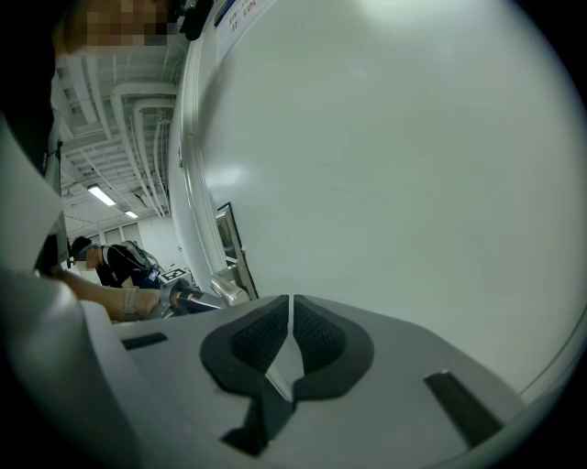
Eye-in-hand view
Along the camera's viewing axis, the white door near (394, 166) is 0.071 m out.
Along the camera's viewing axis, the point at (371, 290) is 0.101 m out.
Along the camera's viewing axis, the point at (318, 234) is 0.125 m out.
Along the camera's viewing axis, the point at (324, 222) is 0.118 m out.
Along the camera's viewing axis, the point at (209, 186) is 0.280 m out.
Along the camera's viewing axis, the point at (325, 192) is 0.110 m out.
